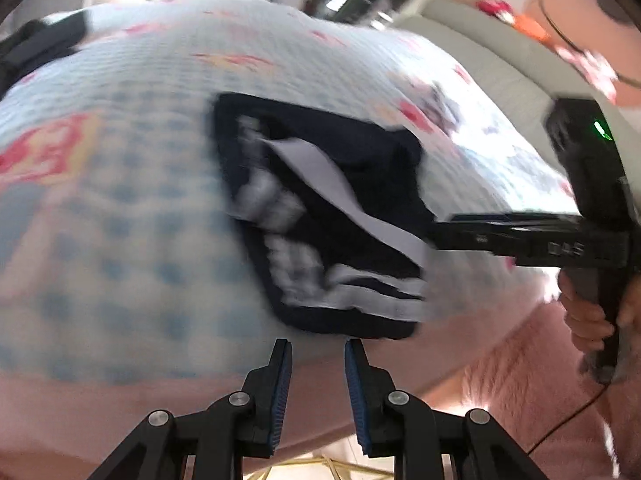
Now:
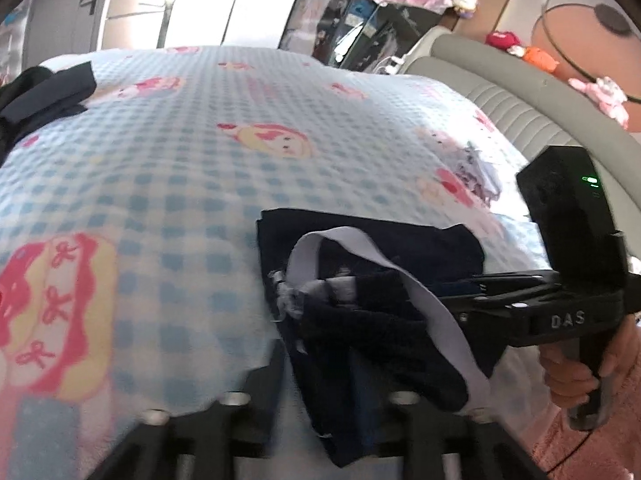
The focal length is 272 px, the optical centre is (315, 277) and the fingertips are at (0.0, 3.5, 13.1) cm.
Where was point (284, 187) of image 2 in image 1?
[241, 89]
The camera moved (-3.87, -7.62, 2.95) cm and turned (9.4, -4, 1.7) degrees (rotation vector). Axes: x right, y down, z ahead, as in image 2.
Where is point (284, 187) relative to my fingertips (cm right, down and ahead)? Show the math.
In image 1: (241, 89)
Lens distortion: too large to triangulate
Depth by eye ~ 24.1 cm
Right of the camera ~ -2.9 cm
Down from the camera ~ -8.3 cm
From the fingertips = (right, down, depth) - fingertips = (-2.9, -8.3, 24.1) - (0.0, 3.5, 13.1) = (-2.9, -11.8, 11.0) cm
Between the fingers? no
